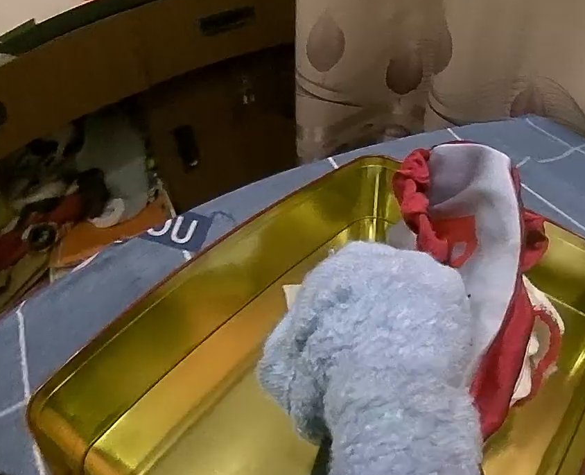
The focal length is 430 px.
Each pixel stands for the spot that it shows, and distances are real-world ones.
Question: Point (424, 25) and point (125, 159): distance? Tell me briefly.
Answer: Around 655 millimetres, point to point.

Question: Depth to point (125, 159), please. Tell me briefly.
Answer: Looks like 895 millimetres.

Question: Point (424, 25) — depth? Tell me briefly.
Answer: Approximately 555 millimetres.

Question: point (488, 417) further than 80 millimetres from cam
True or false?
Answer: true

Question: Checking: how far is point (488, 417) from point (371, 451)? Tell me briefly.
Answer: I'd say 57 millimetres.

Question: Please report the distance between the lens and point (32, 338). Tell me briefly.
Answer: Point (32, 338) sits about 232 millimetres away.

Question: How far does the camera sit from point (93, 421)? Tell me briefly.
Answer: 165 millimetres from the camera.

